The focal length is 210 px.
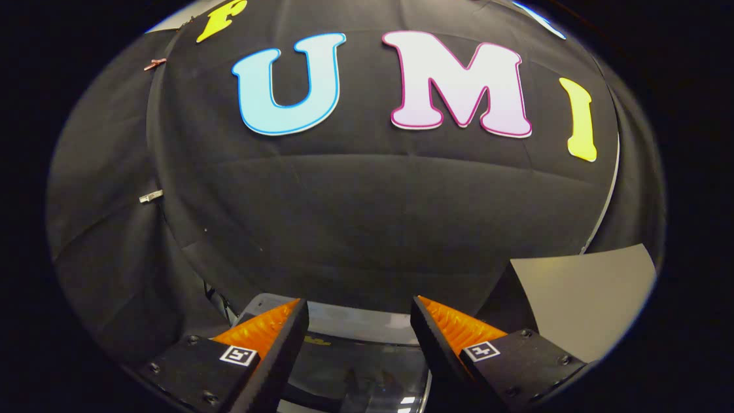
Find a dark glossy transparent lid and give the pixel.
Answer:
[362,374]

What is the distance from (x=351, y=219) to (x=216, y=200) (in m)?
0.466

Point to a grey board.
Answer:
(589, 294)

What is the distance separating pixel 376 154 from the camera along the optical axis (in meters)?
0.471

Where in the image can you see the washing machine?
[354, 324]

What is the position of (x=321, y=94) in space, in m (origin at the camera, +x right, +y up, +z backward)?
(-0.101, 0.297, -0.422)

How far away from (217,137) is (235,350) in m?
0.658

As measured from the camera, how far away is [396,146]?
1.502ft

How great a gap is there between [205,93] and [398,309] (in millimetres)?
1076

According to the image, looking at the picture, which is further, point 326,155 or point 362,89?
point 326,155

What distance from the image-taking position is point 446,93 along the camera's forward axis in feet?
1.268

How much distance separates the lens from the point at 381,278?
0.624 metres

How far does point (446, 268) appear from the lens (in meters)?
0.574

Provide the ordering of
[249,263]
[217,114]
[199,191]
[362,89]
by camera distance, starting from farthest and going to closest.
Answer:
[249,263] → [199,191] → [217,114] → [362,89]

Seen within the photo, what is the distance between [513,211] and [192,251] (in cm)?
114.0

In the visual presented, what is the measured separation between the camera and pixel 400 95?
1.329ft

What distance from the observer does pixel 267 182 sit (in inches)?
21.15

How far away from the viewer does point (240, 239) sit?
2.120ft

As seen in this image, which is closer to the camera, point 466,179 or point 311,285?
point 466,179

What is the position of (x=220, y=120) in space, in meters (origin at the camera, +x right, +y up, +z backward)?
(-0.418, 0.295, -0.467)
